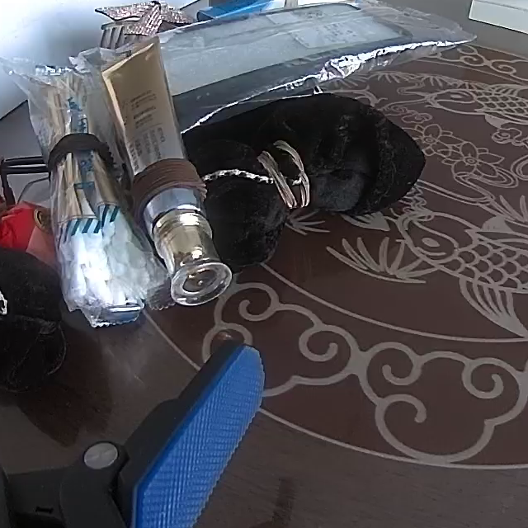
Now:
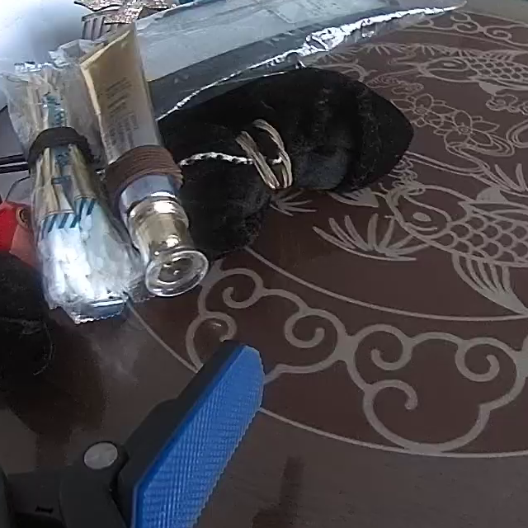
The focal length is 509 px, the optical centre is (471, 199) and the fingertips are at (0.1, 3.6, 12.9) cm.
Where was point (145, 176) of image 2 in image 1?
[171, 188]
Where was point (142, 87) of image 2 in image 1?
[167, 101]
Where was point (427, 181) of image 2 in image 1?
[436, 208]
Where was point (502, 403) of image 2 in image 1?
[505, 419]
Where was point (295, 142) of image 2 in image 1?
[315, 164]
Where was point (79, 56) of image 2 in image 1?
[100, 64]
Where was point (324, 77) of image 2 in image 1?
[344, 103]
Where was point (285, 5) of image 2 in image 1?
[302, 29]
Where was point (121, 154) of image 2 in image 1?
[147, 165]
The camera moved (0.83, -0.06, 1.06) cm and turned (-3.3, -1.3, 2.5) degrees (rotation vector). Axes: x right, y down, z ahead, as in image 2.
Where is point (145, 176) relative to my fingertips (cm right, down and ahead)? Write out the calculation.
Same point in image 1: (171, 188)
Lens distortion: too large to triangulate
Estimated depth ≈ 13.5 cm
Right of the camera ≈ -10.2 cm
Down from the camera ≈ -0.7 cm
Offset = (right, down, depth) - fingertips = (-10.2, -0.7, 13.5) - (0.1, 3.6, 12.9) = (-10.3, -4.3, 0.6) cm
Is that point where the fingertips would close? no
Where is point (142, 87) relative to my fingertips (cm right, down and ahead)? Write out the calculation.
Same point in image 1: (167, 101)
Lens distortion: too large to triangulate
Estimated depth ≈ 16.3 cm
Right of the camera ≈ -12.7 cm
Down from the camera ≈ -4.3 cm
Offset = (right, down, depth) - fingertips = (-12.7, -4.3, 16.3) - (0.1, 3.6, 12.9) = (-12.8, -7.9, 3.4) cm
Is that point where the fingertips would close? no
